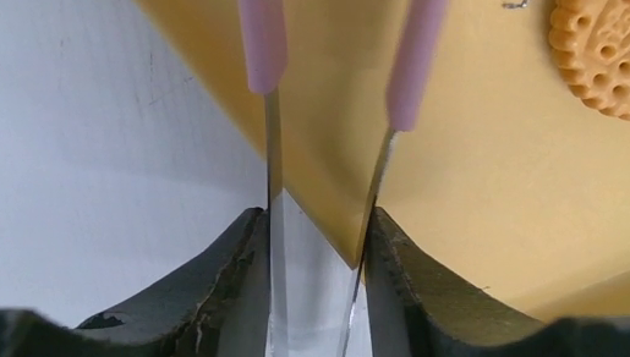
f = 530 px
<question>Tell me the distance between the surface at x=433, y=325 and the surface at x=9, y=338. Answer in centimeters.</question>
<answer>5.1 centimeters</answer>
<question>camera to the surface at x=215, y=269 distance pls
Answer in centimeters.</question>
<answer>9.7 centimeters</answer>
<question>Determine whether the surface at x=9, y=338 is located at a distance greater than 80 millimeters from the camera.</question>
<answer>no</answer>
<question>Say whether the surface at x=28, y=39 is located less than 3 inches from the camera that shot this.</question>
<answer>no</answer>
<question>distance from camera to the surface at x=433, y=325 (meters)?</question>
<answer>0.069 meters</answer>
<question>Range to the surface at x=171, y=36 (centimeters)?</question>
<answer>13.1 centimeters</answer>
